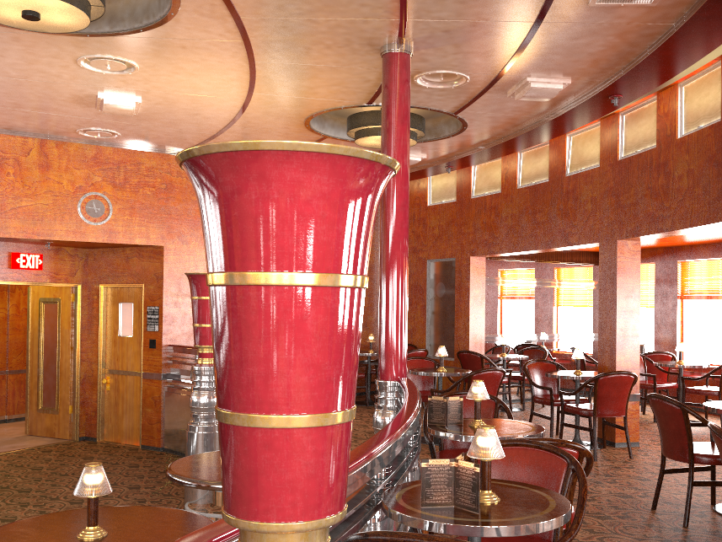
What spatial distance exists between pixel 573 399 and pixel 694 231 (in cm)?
209

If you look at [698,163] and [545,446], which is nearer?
[545,446]

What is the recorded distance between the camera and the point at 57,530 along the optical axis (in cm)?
267

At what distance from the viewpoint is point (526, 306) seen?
10.8m

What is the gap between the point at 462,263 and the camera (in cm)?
1026

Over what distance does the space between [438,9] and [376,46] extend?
0.79 metres

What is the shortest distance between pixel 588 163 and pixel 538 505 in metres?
6.12

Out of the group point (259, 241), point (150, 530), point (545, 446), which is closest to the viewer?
point (259, 241)

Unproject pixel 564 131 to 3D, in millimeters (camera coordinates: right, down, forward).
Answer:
(2067, -1408, 7550)

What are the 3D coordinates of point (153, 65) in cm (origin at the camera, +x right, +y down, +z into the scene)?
(-160, -159, 589)

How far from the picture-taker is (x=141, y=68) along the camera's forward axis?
5979 millimetres

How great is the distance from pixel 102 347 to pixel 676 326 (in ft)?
25.3

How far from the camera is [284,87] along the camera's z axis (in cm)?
639

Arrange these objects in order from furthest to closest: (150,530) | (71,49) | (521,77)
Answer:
(521,77)
(71,49)
(150,530)

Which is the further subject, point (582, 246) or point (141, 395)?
point (141, 395)

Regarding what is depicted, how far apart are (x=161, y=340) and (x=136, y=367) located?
0.63m

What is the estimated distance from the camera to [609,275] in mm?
7445

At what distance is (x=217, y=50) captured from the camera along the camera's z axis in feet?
18.0

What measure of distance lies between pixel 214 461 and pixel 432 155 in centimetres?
601

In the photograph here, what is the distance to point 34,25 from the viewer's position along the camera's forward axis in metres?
4.64

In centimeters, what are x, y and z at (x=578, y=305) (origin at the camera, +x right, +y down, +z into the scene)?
(333, 53, 1131)

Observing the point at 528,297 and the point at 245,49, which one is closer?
the point at 245,49

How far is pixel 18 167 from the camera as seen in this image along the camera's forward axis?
8259mm
